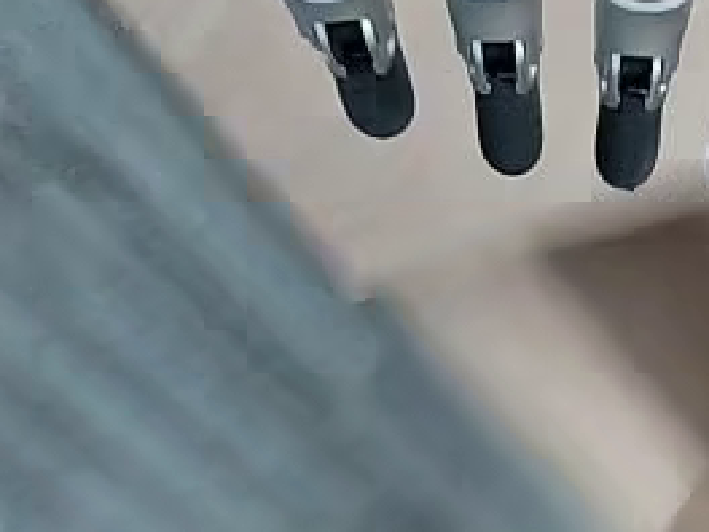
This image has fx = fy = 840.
Measured from the camera, the surface at 412,364 is 0.791 m away.
The depth of the surface at 6,4 is 0.683 m.
Measured point to point, the surface at 256,498 and the surface at 635,181 are 0.567 m apart.
